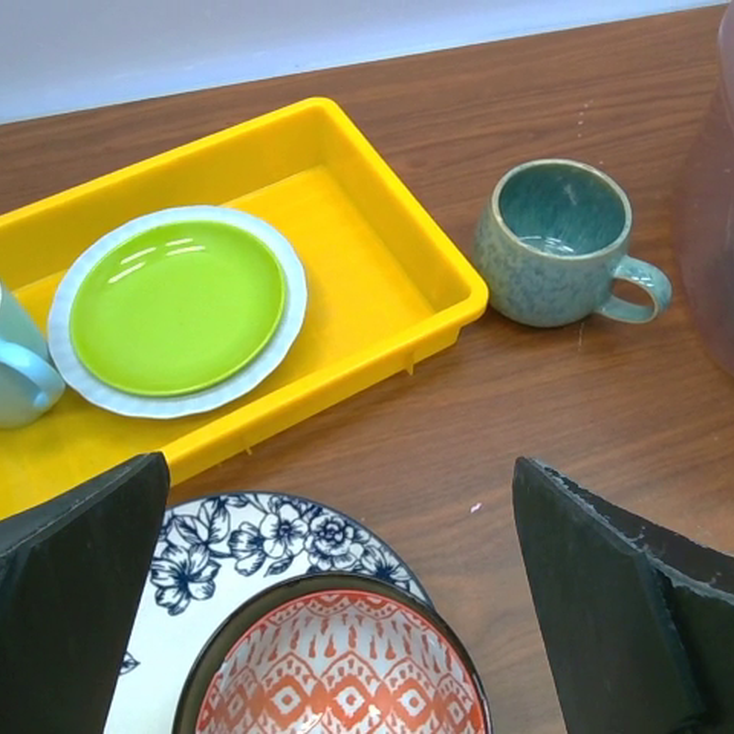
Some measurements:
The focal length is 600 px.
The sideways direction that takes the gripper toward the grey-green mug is right.
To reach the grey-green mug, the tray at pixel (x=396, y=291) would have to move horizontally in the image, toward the right.
